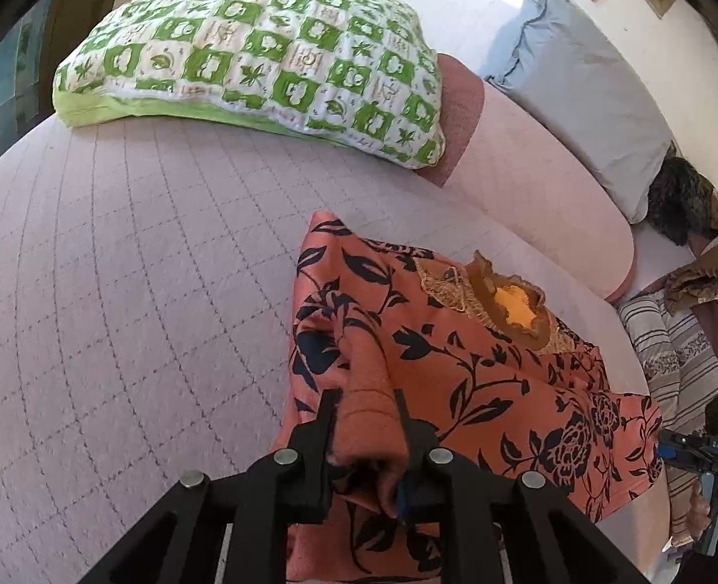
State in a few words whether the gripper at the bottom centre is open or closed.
Closed on a fold of fabric

Is the point at <527, 213> or is the pale quilted cushion at <114, 301> the farther one from the camera? Return JSON.
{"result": "point at <527, 213>"}

What distance separates the pink bolster at <537, 177> from the camera, in centimetres? Round it. Return JSON.
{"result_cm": 48}

Depth to the point at <604, 302>, please. [centimetres] Round it. Return JSON.
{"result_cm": 62}

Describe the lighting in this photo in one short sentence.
The scene is lit well enough to see fabric patterns clearly, with no harsh shadows over the middle.

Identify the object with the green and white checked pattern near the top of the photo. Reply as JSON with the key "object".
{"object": "pillow"}

